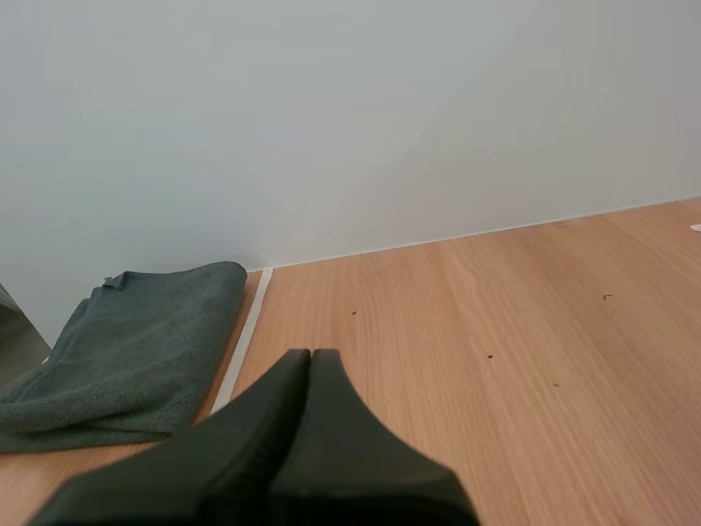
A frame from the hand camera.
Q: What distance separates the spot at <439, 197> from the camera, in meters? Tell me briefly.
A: The distance between the lens and the spot at <439, 197> is 0.464 meters.
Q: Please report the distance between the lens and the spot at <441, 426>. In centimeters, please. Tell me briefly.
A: From the viewpoint of this photo, the spot at <441, 426> is 27.0 centimeters away.
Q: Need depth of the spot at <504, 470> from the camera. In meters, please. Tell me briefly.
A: Measured from the camera, the spot at <504, 470> is 0.236 meters away.
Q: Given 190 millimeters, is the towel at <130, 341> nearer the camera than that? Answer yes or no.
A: no
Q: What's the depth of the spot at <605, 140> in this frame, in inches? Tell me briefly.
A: Measured from the camera, the spot at <605, 140> is 16.9 inches away.
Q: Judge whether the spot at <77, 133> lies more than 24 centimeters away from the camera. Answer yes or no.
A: yes
